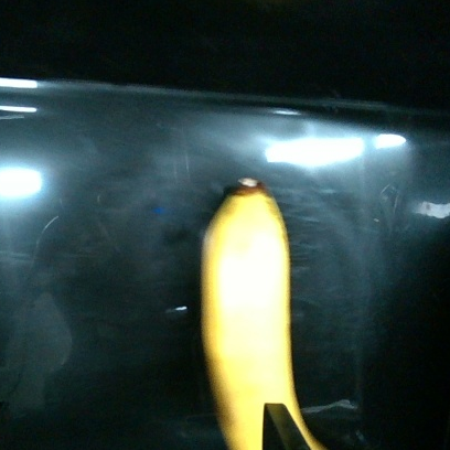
Along the gripper frame's vertical axis, how far is the banana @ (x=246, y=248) from where the gripper points? (Unit: centimetres) No need to be exact. Reply in plain English. Answer: The TCP, moving up or down in the tool frame to center on the banana, needs to go 7 cm up.
how much left or right till im lined up with the banana
(Unit: centimetres) No need to be exact. Reply in plain English. Answer: Taken left-right from the claw, the banana is located 4 cm right.
How much more forward travel do the fingers need to be level with the banana? (Unit: centimetres) No need to be exact. Reply in plain English. Answer: The approach depth from the fingertips to the banana is about 2 cm.
